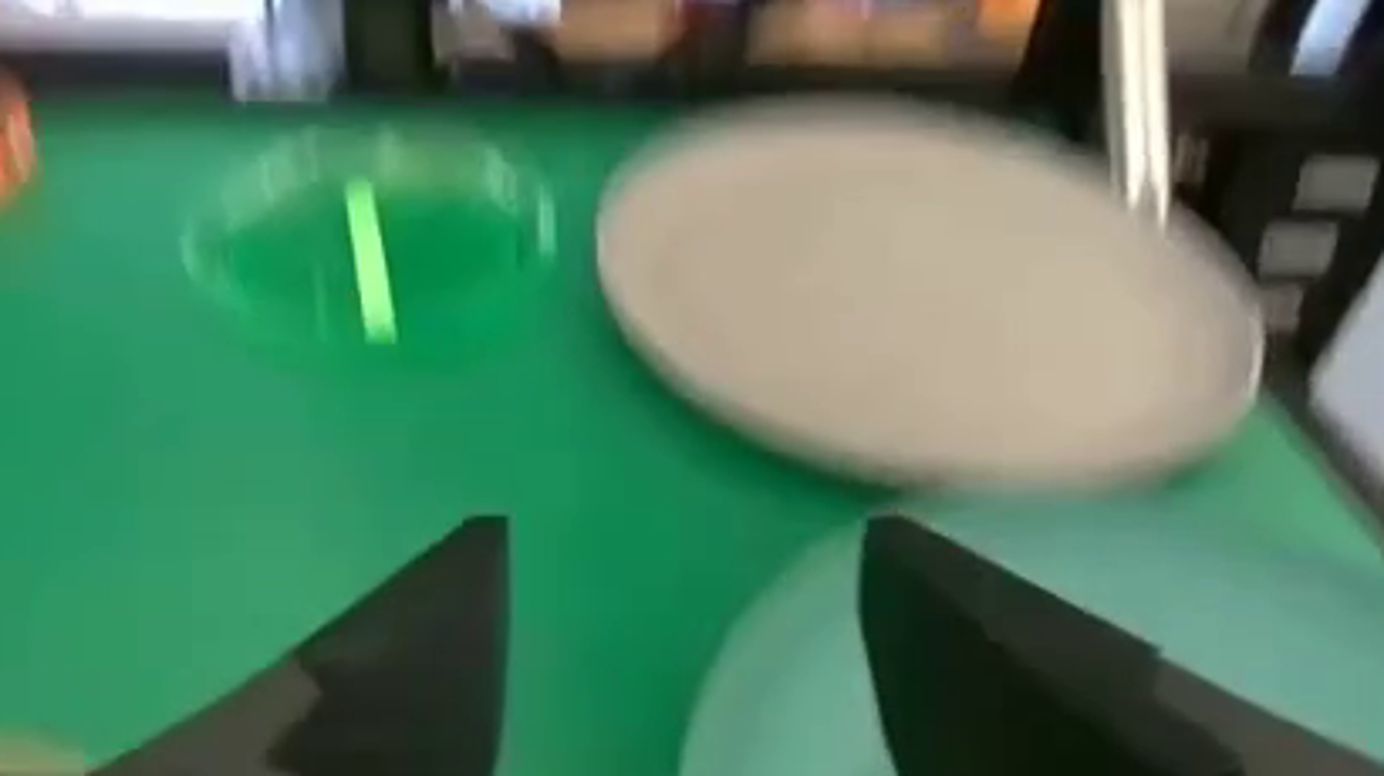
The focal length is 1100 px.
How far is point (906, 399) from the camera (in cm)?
39.9
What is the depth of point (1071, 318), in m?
0.44
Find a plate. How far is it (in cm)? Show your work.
Location: (889, 285)
Endpoints: (605, 291), (1247, 291)
Size in the image = 1247 − 605 = 642 px
Physical size ≈ 25.5 cm
Distance = focal length × physical size ÷ size in the image = 1100 × 25.5 ÷ 642 = 43.7 cm
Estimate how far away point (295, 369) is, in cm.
40.8
